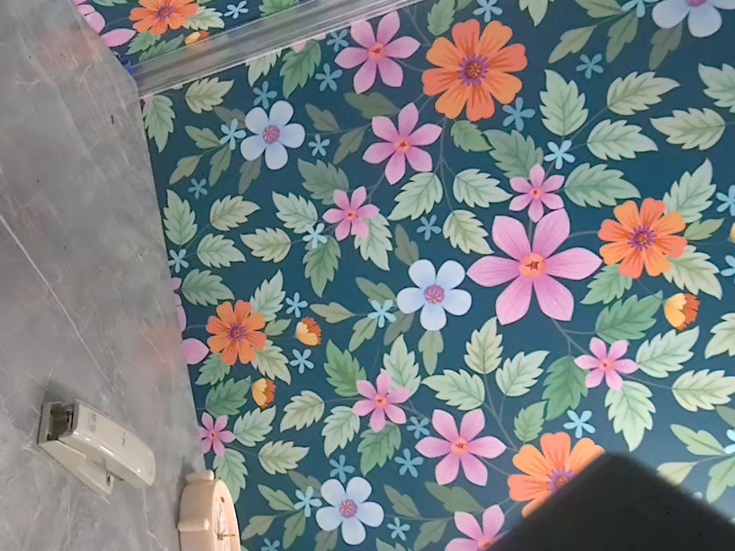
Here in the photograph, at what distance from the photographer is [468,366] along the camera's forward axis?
2.631 feet

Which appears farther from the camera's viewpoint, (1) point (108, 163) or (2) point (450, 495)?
(2) point (450, 495)

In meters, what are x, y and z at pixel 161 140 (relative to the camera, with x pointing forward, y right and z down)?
(0.805, -0.302, -0.192)

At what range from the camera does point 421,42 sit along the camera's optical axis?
0.829m

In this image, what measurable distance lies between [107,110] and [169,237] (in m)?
0.234

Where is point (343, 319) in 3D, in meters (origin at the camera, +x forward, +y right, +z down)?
(0.800, -0.037, 0.058)

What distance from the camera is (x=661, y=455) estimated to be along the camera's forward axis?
804mm

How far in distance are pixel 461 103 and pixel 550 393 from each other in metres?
0.363

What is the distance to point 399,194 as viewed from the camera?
32.03 inches

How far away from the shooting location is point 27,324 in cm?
33.1

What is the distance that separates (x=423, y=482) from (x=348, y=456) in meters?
0.100

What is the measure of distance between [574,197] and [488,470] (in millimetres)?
336

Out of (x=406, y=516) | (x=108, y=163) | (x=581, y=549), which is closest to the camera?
(x=581, y=549)

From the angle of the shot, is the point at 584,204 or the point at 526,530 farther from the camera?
the point at 584,204

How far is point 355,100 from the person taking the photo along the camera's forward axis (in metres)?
0.819

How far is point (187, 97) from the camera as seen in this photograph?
2.658ft

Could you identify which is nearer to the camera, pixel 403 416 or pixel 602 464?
pixel 602 464

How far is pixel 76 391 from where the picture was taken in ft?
1.250

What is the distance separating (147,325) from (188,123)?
1.125ft

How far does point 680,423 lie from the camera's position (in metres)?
0.808

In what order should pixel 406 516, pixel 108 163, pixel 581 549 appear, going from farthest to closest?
pixel 406 516 > pixel 108 163 > pixel 581 549

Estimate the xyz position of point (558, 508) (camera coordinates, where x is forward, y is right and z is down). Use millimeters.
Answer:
(86, 24, 30)

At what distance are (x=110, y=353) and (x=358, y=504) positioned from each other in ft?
1.471
